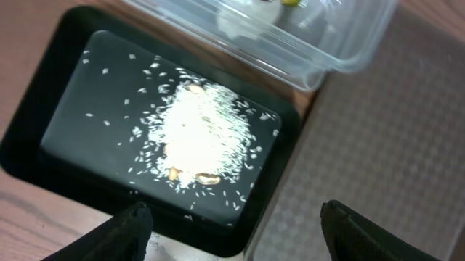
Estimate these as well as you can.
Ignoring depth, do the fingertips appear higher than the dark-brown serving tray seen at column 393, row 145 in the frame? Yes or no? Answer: No.
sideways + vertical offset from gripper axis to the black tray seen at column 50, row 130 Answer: Left 0.210 metres, down 0.046 metres.
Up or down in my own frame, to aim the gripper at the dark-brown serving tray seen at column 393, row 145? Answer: Down.
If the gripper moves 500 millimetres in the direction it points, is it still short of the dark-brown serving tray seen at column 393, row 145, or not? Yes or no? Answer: No.
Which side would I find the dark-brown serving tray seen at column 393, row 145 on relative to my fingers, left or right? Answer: Right.
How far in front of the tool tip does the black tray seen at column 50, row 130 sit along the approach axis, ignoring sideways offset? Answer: 0.169 metres.
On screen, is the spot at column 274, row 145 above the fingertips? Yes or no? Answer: Yes.
